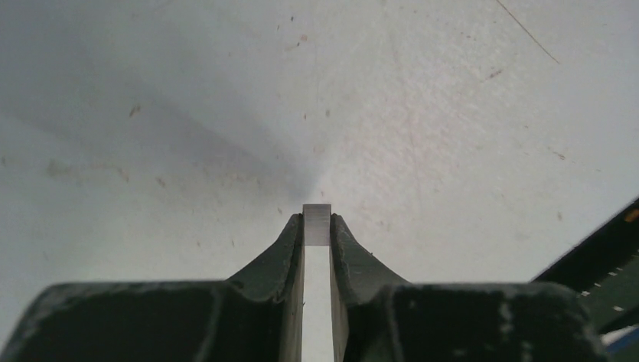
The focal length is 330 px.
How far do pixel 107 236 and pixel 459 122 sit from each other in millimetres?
199

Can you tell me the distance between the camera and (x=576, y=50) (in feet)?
0.460

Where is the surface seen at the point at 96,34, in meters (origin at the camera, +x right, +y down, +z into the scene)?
(-0.093, -0.061, 0.136)

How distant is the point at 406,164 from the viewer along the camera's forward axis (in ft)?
0.544

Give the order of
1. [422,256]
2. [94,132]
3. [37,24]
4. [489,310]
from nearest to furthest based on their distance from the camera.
[489,310]
[37,24]
[94,132]
[422,256]

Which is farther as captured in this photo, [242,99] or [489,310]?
[242,99]

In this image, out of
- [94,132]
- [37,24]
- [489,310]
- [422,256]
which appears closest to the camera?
[489,310]

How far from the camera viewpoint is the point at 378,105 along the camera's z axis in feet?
0.496

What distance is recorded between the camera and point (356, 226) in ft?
0.603

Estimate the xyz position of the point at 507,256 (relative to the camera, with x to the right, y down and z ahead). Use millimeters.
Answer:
(113, 45, 196)

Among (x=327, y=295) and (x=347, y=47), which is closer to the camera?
(x=347, y=47)

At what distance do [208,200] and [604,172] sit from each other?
8.17 inches

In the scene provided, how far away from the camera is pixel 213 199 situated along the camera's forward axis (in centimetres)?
17.4

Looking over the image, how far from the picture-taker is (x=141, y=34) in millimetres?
136

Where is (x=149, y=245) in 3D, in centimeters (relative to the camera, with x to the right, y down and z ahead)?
(-9.8, 3.7, 18.9)

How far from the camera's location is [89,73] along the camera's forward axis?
14.3 cm

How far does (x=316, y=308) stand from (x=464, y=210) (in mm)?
112

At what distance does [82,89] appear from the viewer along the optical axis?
0.146 m

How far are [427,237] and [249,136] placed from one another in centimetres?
11.3

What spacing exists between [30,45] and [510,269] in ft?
0.890

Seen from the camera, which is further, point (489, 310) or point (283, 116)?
point (283, 116)

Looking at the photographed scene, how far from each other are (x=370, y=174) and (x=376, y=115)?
3.1 centimetres

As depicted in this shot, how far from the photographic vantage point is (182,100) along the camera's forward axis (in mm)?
149
